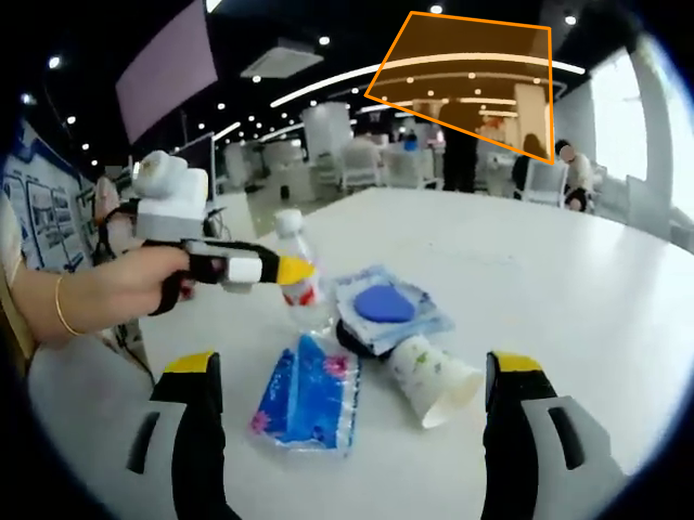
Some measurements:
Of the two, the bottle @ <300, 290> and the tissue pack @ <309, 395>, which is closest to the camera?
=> the tissue pack
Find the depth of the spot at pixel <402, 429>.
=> 17.1 cm
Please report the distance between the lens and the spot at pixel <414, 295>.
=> 33.7 cm
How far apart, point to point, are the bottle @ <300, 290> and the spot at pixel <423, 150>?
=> 323.5 cm
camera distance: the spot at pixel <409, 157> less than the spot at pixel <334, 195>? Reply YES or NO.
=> YES
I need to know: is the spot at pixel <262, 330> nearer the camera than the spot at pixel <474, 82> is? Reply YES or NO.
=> YES
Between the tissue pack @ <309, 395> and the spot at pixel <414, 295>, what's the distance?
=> 21.0 cm
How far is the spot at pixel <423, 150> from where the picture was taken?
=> 289.9 cm
